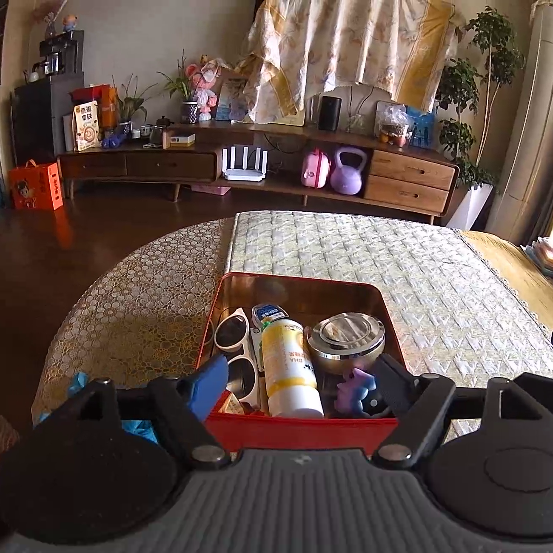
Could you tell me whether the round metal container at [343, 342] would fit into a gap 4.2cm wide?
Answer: No.
